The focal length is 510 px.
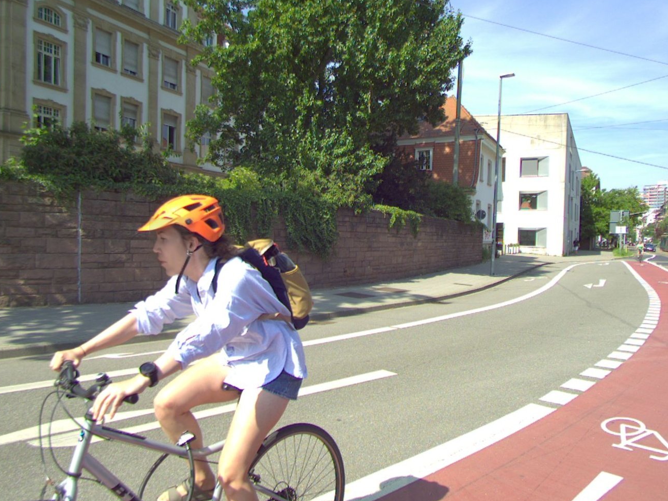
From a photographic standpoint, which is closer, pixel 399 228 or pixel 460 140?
pixel 399 228

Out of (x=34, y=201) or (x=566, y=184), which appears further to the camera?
(x=566, y=184)

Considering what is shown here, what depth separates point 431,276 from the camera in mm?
20233

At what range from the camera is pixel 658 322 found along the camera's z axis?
10.4 m

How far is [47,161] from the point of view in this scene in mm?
10394

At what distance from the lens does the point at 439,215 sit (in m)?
24.2

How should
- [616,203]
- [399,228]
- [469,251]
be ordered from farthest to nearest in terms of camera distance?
[616,203] → [469,251] → [399,228]

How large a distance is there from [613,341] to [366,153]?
13.3m

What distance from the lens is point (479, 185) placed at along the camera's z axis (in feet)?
106

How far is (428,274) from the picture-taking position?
20.9 meters

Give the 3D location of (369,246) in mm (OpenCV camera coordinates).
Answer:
(1173, -139, 16806)

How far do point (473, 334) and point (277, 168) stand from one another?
13141mm

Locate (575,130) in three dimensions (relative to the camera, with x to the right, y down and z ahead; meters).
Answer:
(26.62, -12.79, 57.77)

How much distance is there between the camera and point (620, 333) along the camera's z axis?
29.9 feet

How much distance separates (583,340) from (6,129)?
1155 inches

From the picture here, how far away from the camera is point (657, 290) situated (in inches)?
673

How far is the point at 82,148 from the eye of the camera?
1080cm

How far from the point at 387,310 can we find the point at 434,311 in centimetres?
108

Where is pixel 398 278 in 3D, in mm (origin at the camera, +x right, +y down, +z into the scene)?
(2342, 955, 18765)

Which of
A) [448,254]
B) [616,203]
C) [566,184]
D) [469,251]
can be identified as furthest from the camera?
[616,203]

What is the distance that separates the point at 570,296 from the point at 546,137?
40.6 meters

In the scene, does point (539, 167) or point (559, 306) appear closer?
point (559, 306)

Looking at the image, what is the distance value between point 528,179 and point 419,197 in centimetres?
3220
